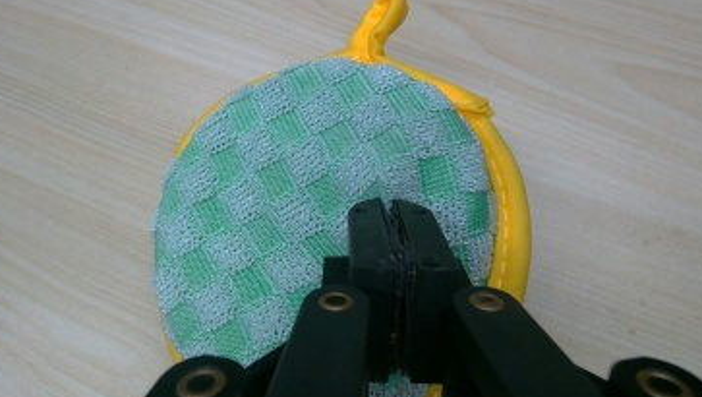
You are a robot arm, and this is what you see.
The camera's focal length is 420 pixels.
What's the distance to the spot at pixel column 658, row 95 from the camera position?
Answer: Approx. 17.9 cm.
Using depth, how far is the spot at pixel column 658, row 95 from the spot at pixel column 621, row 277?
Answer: Approx. 8.3 cm.
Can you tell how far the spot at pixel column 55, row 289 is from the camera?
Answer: Approx. 17.0 cm.
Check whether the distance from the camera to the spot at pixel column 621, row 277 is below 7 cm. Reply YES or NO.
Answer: NO.
